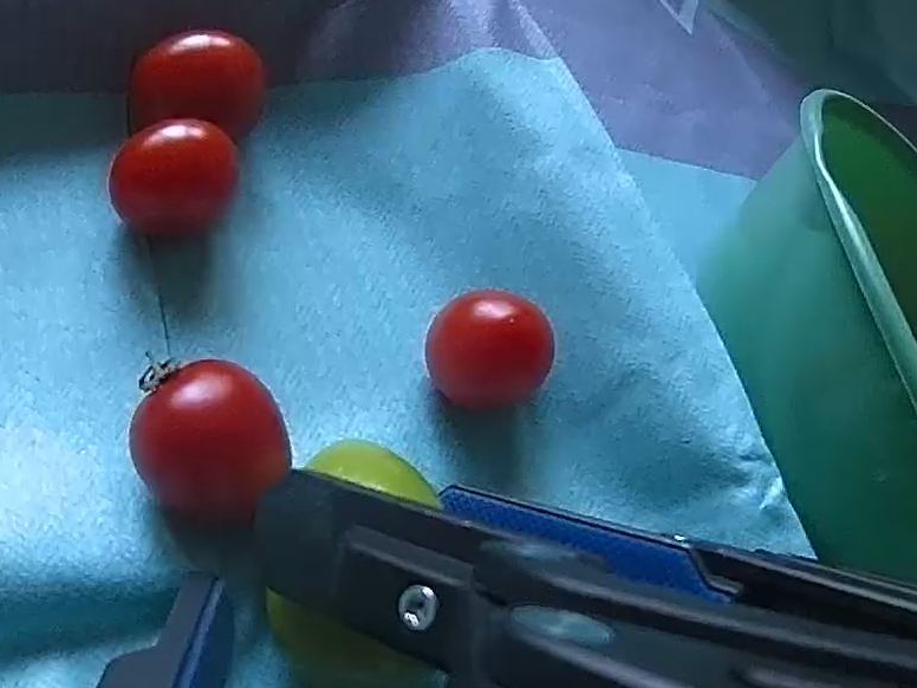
Query: What's the actual width across the red tomato seen at <492, 342>? Tell me briefly.
Result: Looks like 2.7 cm.
Query: Of the two, the green oval fruit seen at <327, 656> and the red tomato seen at <492, 342>, which is closest to the camera? Answer in a sentence.
Result: The green oval fruit is closer to the camera.
Query: So how far away from us is the green bowl in this picture? Tell me briefly.
Result: Roughly 11.8 cm.
